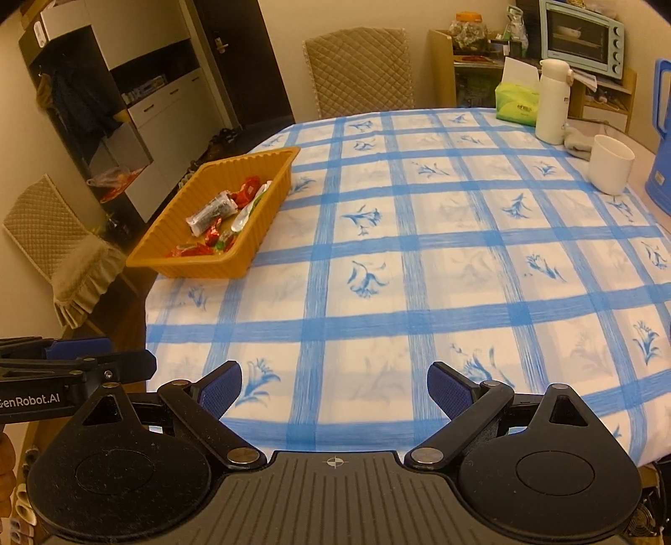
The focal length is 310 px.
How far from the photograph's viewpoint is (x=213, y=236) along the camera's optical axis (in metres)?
0.460

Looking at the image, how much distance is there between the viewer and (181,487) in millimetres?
44

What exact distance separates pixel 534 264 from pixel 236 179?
51.8 cm

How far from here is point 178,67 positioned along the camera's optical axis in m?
2.168

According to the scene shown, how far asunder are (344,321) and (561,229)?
32.7 centimetres

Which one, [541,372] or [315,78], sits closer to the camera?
[541,372]

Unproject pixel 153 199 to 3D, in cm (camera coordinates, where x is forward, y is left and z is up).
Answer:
(203.1, 138.1, 69.0)

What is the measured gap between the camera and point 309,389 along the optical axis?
0.961 feet

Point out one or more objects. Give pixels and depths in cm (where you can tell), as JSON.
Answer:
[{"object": "orange plastic tray", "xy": [269, 210]}, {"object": "white cup", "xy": [610, 164]}, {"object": "white bottle", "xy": [554, 101], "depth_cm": 42.0}]

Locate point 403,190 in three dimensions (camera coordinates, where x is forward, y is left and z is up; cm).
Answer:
(45.8, -10.5, 15.2)

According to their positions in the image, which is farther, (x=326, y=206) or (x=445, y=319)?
(x=326, y=206)

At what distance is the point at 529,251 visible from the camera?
338mm

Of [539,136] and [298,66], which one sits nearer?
[539,136]

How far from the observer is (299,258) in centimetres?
41.2

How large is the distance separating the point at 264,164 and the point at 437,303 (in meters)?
0.388

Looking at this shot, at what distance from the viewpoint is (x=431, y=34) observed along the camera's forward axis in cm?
98.8

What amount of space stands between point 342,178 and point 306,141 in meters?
0.214

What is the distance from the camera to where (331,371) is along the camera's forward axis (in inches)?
11.84
